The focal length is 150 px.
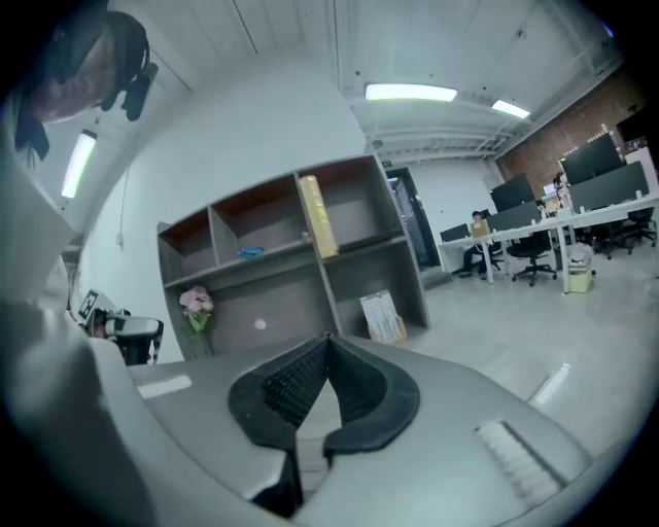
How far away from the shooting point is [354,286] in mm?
541

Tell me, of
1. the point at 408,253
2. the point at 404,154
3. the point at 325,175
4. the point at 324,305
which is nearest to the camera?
the point at 408,253

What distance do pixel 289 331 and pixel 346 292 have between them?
26.0 cm

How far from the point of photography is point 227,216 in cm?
52.0

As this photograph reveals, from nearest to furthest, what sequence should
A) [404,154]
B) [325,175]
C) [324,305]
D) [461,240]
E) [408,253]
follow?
[408,253], [325,175], [324,305], [461,240], [404,154]

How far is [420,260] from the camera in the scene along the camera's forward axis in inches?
131.02

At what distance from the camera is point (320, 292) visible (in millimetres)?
545

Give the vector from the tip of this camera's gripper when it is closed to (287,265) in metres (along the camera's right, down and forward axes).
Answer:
(-0.139, -0.026, 0.431)

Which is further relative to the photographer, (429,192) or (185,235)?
(429,192)

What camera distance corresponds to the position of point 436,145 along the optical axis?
251.5 centimetres

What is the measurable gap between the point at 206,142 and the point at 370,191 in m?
0.95

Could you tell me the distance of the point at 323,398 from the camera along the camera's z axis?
0.828 ft

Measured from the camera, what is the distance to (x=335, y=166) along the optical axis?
44.8 centimetres

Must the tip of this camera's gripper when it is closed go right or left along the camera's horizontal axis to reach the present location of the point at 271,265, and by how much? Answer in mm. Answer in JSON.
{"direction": "left", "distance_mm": 200}

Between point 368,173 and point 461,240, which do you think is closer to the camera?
point 368,173

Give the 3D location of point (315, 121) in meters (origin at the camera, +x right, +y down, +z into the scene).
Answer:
(-0.062, -0.626, 0.584)

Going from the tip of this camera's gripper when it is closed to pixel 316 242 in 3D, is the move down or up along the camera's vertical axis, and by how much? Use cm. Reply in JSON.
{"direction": "up", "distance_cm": 9.3}

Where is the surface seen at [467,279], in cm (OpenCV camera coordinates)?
(264.3, 42.3, 237.1)

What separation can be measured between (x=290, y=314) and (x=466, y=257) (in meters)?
3.71

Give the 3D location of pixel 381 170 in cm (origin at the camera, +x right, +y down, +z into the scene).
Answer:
(15.9, -26.5, 42.4)

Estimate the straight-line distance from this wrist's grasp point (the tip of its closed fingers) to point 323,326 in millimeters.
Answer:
477

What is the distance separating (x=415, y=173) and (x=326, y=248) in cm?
381.3

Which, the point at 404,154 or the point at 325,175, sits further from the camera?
the point at 404,154

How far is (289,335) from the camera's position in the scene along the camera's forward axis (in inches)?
21.34

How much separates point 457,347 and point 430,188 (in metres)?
3.82

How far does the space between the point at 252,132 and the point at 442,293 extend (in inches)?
121.97

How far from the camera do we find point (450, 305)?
1.79 meters
